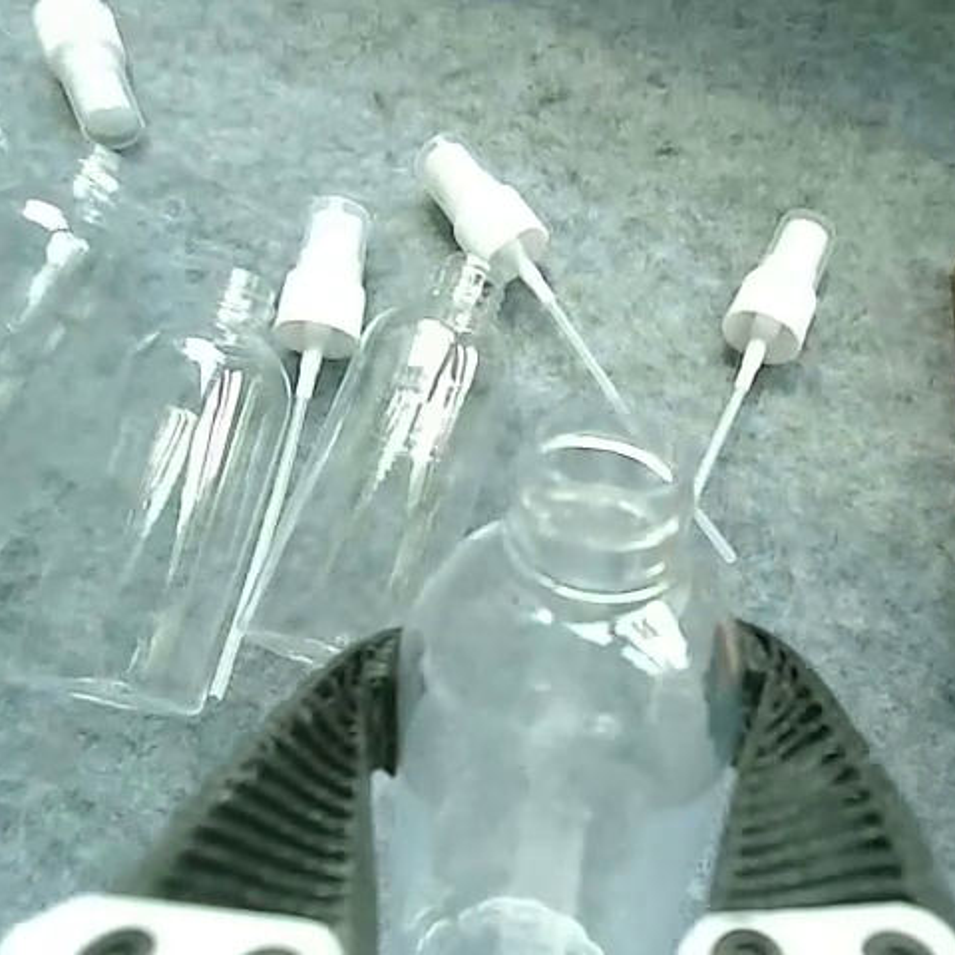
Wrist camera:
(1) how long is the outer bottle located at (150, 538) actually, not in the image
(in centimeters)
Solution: 9.7
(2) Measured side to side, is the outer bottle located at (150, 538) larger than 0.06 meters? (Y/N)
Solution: N
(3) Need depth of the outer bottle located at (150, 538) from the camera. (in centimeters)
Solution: 23.3
